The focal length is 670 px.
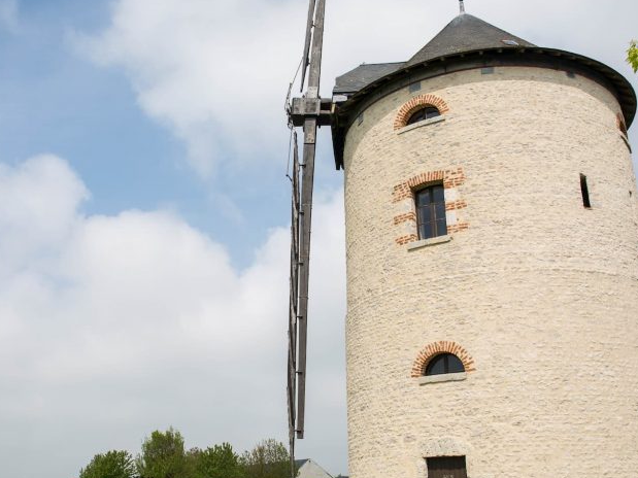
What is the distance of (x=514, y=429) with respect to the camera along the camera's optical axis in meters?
13.3

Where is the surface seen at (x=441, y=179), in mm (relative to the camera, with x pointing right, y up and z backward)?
(2769, 1337, -15476)

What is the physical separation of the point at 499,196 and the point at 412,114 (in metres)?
3.15

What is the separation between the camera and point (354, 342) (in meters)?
16.3

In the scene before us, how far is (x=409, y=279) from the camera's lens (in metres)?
15.1

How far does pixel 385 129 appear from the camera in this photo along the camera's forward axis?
1670 centimetres

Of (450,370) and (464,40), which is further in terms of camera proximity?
(464,40)

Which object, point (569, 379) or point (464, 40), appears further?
point (464, 40)

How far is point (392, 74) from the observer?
16492mm

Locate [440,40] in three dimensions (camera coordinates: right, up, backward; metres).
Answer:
(3.12, 5.12, -17.76)

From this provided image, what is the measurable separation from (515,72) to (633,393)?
7.42 m

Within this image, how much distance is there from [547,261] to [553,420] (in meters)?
3.28

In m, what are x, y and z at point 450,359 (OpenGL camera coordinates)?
(2.78, -2.55, -14.31)

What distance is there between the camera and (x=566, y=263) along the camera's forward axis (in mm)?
14446

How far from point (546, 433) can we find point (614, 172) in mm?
6428

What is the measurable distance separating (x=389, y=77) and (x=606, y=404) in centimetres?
883

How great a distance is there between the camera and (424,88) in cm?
1628

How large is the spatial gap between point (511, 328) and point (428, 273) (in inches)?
83.1

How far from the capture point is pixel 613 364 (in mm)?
14011

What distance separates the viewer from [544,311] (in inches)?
553

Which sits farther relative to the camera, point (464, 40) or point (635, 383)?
point (464, 40)
